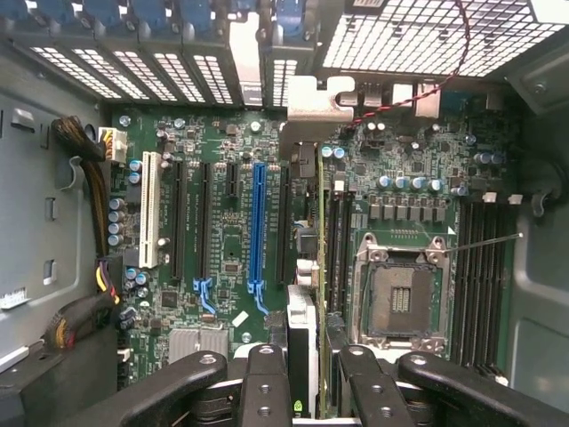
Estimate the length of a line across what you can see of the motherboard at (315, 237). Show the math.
Actual size ~ 27.5 cm
Endpoints: (111, 246), (460, 231)
Apparent size = sqrt((460 - 111)**2 + (246 - 231)**2) = 349 px
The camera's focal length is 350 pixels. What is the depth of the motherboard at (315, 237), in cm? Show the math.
Distance from the camera = focal length * actual size / apparent size = 350 * 27.5 / 349 = 27.6 cm
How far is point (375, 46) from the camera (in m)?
0.203
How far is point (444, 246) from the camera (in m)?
0.278
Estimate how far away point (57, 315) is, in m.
0.207
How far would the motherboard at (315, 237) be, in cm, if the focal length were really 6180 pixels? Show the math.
Distance from the camera = focal length * actual size / apparent size = 6180 * 27.5 / 349 = 487.0 cm
